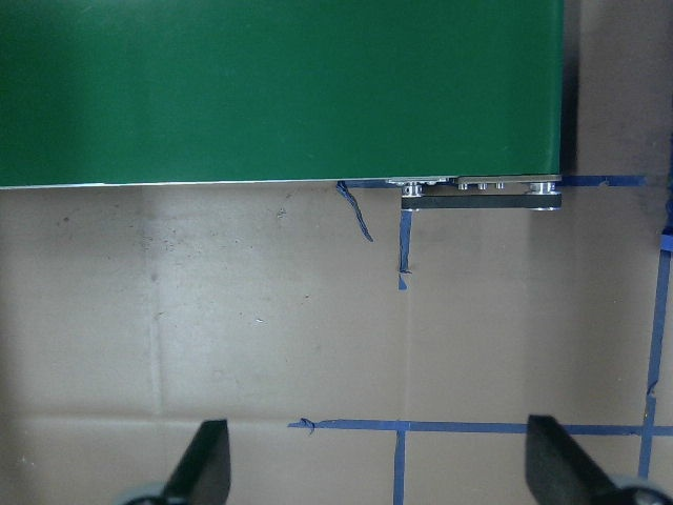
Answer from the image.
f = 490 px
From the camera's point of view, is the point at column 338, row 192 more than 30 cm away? Yes
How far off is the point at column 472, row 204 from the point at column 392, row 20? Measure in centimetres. 15.4 cm
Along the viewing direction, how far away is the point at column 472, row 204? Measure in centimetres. 39.5 cm
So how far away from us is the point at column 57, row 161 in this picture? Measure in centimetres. 39.9 cm
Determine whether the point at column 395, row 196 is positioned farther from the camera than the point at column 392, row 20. Yes
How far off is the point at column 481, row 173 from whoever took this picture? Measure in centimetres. 37.8 cm
